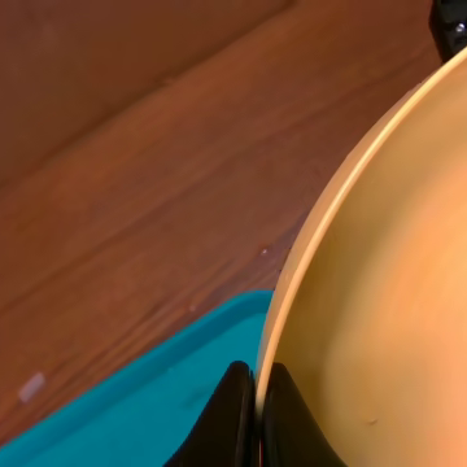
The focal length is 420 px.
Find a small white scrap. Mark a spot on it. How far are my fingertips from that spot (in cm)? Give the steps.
Where the fingertips would meet: pixel (253, 384), depth ~ 9.5 cm
Small white scrap: pixel (35, 383), depth ~ 36.5 cm
Ahead = object depth - fingertip depth = 36.5 - 9.5 = 27.0 cm
Right of the fingertips ~ -19.3 cm
Down from the fingertips ~ 9.6 cm
Straight-line distance = sqrt(ahead**2 + right**2 + down**2) = sqrt(27.0**2 + (-19.3)**2 + 9.6**2) = 34.5 cm
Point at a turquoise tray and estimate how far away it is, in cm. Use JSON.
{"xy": [123, 426], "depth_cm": 32.1}
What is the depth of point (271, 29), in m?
0.490
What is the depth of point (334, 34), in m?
0.456
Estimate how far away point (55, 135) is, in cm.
48.9
